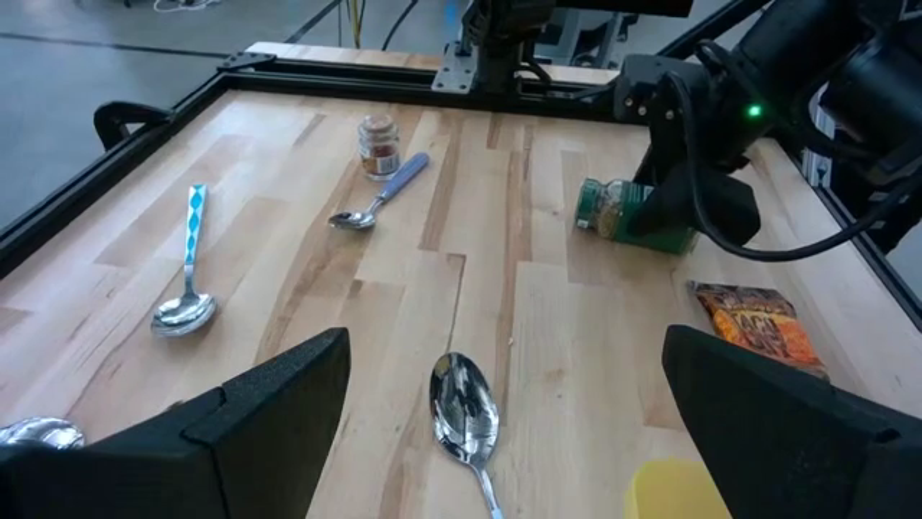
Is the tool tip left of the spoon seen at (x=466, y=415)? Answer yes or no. no
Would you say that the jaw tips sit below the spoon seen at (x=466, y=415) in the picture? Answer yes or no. no
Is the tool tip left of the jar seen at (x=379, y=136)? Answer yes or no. no
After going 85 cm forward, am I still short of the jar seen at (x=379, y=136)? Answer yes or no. no
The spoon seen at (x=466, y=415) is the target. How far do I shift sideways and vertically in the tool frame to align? 10 mm to the left / 124 mm down
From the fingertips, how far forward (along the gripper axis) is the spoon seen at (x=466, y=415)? 133 mm
